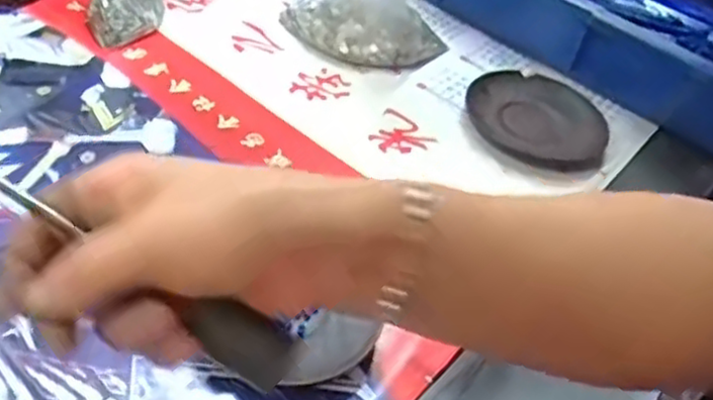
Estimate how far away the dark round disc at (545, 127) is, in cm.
59.1
